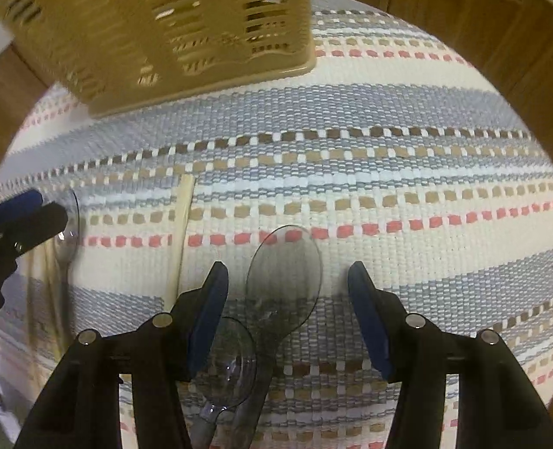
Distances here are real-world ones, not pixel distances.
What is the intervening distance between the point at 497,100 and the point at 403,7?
284 mm

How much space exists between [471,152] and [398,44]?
93mm

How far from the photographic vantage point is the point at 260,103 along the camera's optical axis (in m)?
0.142

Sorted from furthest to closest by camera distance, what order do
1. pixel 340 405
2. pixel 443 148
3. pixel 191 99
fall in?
pixel 191 99
pixel 443 148
pixel 340 405

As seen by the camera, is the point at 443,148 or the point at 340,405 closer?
the point at 340,405

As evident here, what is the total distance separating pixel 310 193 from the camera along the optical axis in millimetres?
127

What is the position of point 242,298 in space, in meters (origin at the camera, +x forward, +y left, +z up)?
(0.119, 0.015, -0.034)

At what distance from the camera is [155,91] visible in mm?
146

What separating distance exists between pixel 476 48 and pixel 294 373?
0.595 metres

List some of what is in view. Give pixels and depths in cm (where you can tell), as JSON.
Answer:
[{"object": "large clear spoon", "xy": [285, 270]}, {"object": "tan slotted utensil basket", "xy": [169, 9], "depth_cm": 8.8}, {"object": "smaller clear spoon", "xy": [226, 361]}, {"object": "striped woven mat", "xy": [378, 182], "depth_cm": 12.4}]

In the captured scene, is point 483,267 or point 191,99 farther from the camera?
point 191,99

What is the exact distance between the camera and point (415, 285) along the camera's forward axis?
111mm

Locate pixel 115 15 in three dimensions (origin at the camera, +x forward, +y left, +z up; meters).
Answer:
(0.082, 0.081, 0.099)

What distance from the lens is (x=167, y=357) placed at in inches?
2.69

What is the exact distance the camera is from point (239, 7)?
0.095m

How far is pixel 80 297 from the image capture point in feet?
0.418

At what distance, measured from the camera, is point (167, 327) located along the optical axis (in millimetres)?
77

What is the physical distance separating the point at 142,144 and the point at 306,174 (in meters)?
0.102
